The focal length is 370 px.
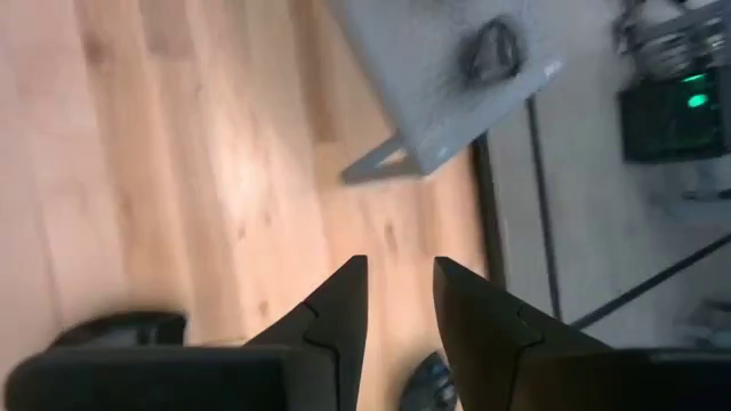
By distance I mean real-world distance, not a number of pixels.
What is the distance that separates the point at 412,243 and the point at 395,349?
0.404ft

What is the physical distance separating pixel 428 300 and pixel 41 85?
414 mm

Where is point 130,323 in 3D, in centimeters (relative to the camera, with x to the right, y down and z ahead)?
(-17.7, 8.6, 27.5)

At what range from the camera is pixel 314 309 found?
0.235ft

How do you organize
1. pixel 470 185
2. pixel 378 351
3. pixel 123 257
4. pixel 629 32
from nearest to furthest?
pixel 123 257
pixel 378 351
pixel 470 185
pixel 629 32

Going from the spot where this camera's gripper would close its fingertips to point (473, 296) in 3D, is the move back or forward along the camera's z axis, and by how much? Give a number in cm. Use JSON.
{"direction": "back", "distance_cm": 3.1}

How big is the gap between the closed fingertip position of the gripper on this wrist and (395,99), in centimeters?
18.3

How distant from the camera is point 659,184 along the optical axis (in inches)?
101.96

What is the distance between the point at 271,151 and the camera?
35.5 centimetres

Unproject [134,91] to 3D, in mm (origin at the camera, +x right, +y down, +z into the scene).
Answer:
(-189, -94, 297)

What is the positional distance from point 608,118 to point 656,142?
299 millimetres

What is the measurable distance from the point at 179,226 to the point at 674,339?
3.503m

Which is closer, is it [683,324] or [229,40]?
[229,40]

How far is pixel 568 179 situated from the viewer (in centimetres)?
203.4

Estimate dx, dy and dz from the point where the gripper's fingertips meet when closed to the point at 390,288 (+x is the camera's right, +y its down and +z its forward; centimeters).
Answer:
(1.4, 7.2, 31.4)

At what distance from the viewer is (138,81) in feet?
0.979

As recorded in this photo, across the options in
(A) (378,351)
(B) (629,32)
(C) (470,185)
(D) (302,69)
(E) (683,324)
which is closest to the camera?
(D) (302,69)

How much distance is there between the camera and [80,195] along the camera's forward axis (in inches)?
10.93

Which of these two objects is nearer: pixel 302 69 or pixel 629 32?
pixel 302 69

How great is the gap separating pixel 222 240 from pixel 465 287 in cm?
29.0

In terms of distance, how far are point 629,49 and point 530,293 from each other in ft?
5.779

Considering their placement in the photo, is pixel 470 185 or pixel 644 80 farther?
pixel 644 80

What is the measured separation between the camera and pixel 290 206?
0.364 meters

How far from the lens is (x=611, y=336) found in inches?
89.03

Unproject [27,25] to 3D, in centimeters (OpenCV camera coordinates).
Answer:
(-24.3, -13.1, 26.4)

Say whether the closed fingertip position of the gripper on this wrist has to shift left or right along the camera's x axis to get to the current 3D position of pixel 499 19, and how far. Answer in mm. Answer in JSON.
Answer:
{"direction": "right", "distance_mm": 97}

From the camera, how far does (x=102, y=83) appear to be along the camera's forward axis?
28.6 centimetres
